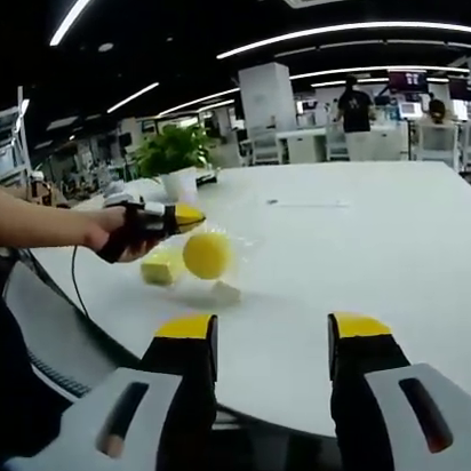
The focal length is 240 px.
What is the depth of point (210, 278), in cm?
35.4
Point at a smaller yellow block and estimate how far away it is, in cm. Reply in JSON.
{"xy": [161, 268], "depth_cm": 41.8}
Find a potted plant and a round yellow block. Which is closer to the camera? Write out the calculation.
Potted plant: pixel (172, 156), depth ≈ 87.3 cm
Round yellow block: pixel (207, 250), depth ≈ 35.0 cm
Depths: 35.0 < 87.3
Closer: round yellow block
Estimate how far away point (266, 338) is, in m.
0.280
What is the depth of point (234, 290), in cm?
38.3
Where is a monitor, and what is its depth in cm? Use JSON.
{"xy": [461, 88], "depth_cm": 225.6}
